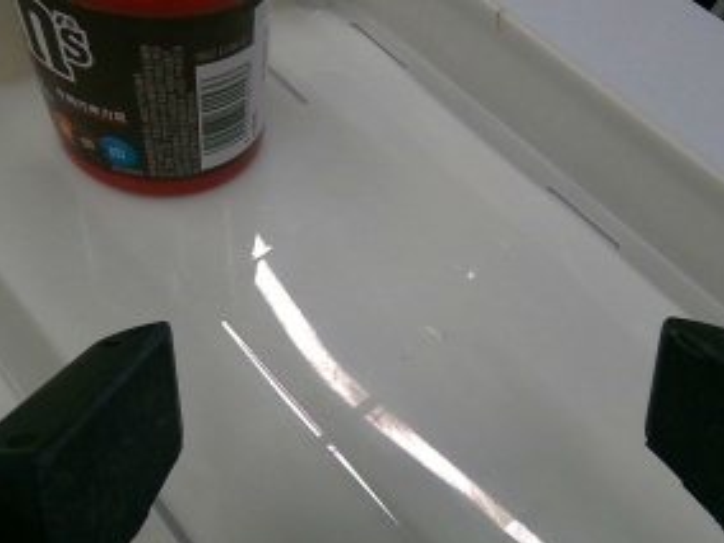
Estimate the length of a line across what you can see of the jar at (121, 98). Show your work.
True size ≈ 5.8 cm
Edge pixels: (44, 98), (261, 98)
Size in the image = 261 - 44 = 217 px
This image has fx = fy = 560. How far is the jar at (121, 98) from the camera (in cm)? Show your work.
Distance = focal length × true size / size in the image = 560 × 5.8 / 217 = 15.0 cm
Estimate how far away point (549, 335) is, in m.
0.179
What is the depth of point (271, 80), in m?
0.215
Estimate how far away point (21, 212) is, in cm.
15.9
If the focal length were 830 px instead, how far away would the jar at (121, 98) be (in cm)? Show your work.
Distance = focal length × true size / size in the image = 830 × 5.8 / 217 = 22.2 cm
